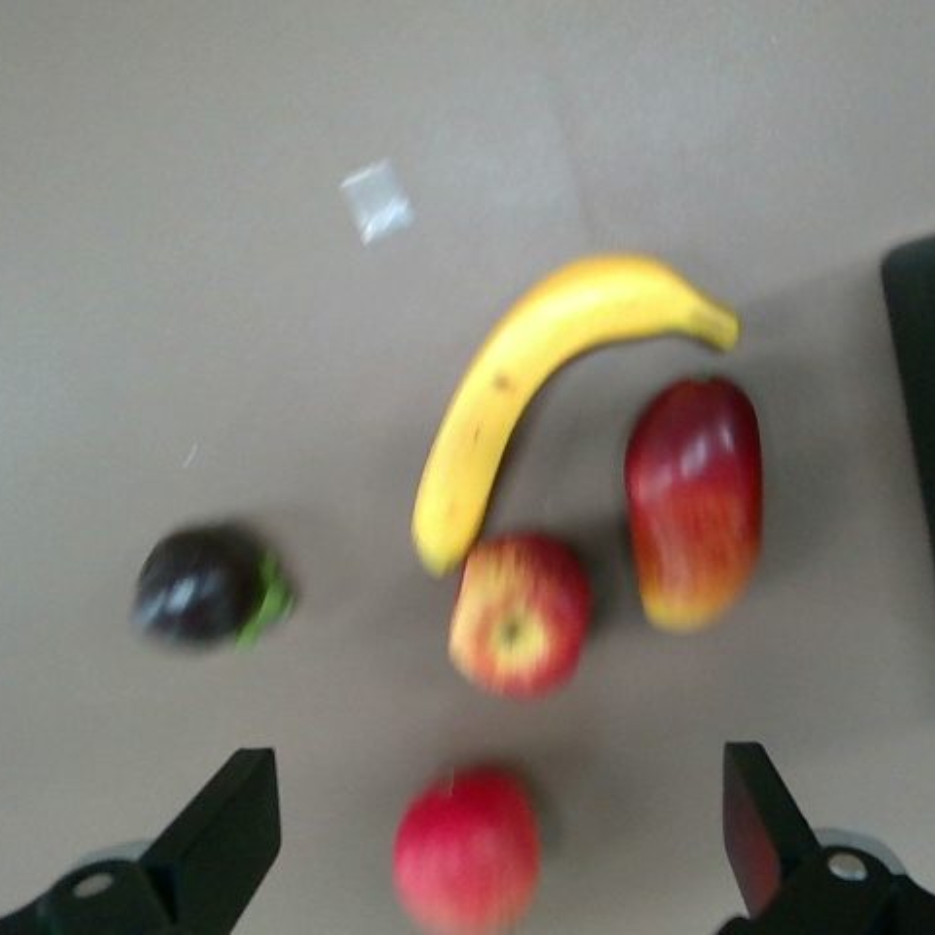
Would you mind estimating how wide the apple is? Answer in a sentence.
It's about 6.2 cm across.
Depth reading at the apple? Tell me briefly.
About 34.6 cm from the camera.
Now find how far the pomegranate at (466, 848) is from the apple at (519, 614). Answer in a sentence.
It comes to 13.2 cm.
